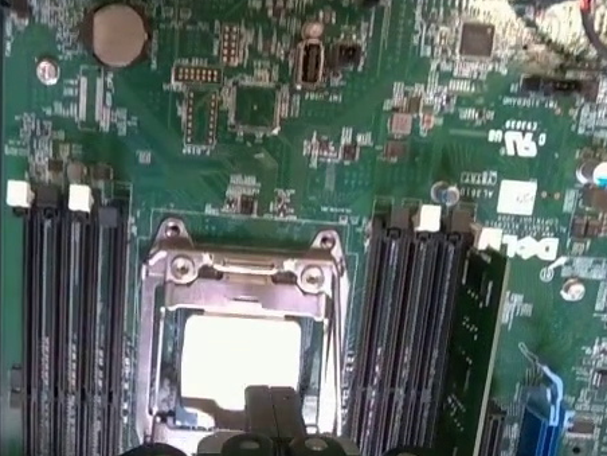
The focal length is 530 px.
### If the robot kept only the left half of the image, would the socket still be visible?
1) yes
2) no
1) yes

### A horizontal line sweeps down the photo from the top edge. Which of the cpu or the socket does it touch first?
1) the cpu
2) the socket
2) the socket

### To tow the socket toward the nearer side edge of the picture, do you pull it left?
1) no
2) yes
2) yes

